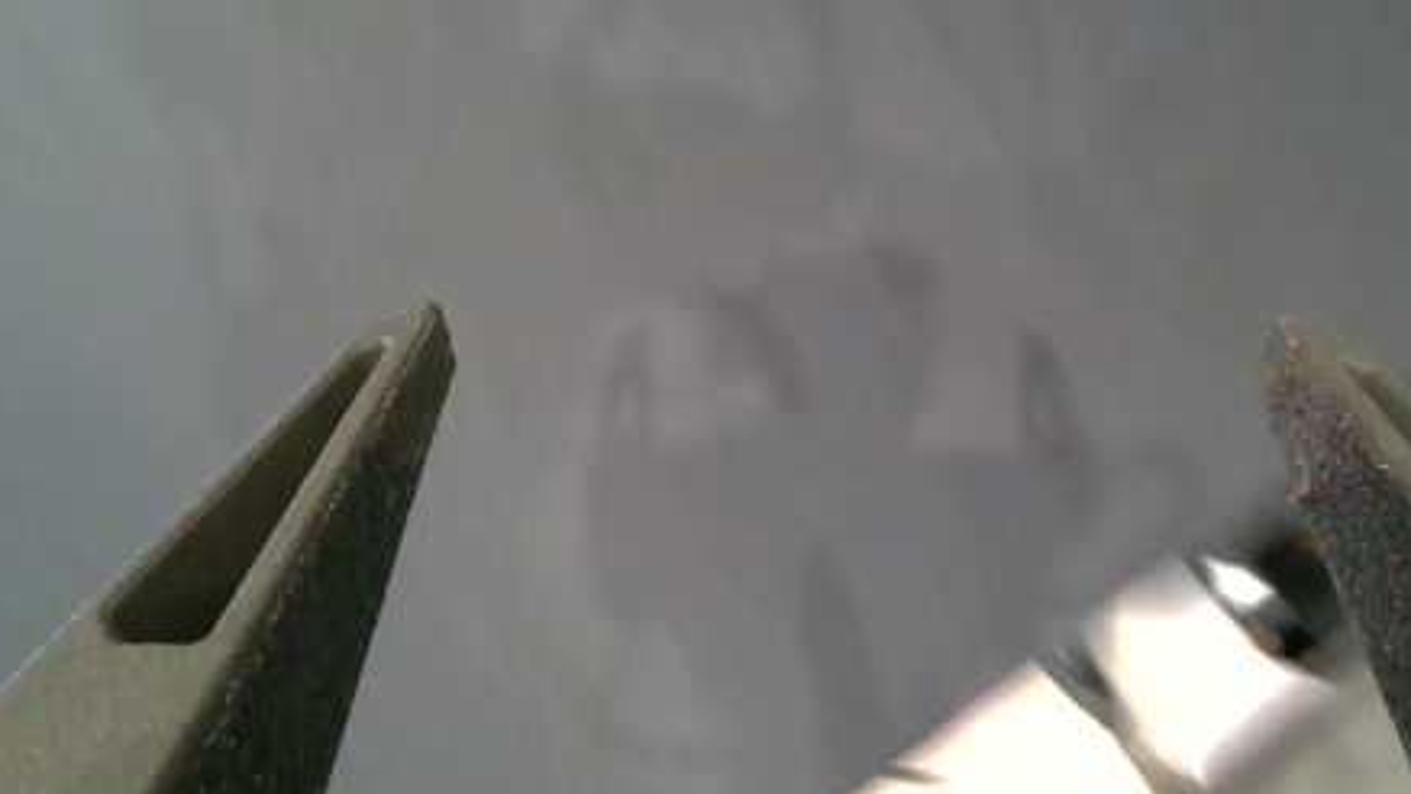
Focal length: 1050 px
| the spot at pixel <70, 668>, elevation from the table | 0.208 m |
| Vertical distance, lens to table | 0.279 m |
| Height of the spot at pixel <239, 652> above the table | 0.206 m |
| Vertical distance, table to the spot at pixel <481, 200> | 0.000 m |
